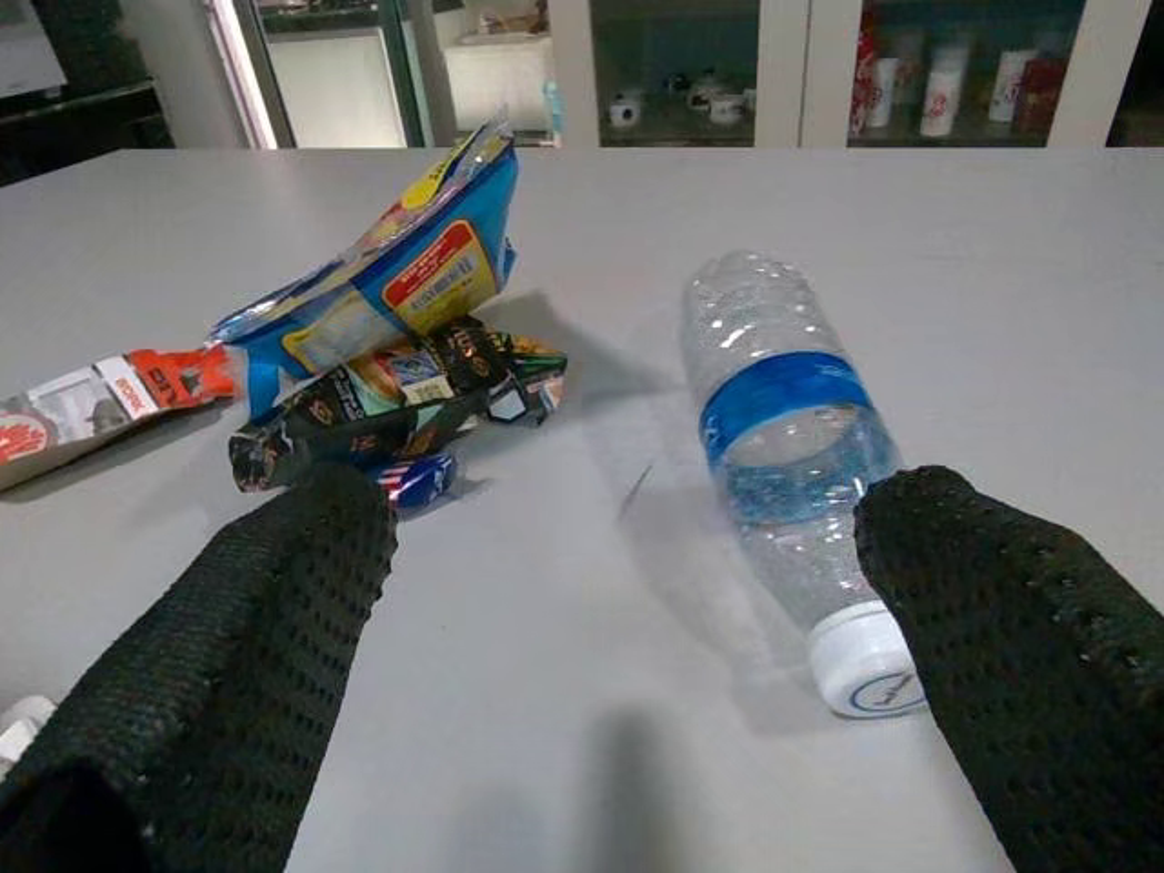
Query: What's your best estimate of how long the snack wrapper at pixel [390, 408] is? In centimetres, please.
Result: 13.3
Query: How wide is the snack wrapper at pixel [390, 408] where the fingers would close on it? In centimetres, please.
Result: 4.2
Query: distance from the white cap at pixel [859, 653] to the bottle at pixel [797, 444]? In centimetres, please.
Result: 6.2
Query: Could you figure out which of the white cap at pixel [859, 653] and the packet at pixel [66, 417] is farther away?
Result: packet
